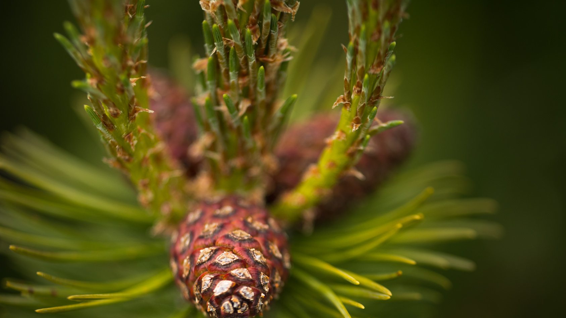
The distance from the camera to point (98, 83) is 9 cm.
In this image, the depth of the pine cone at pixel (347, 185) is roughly 13 cm.
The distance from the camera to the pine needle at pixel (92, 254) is 12 cm.
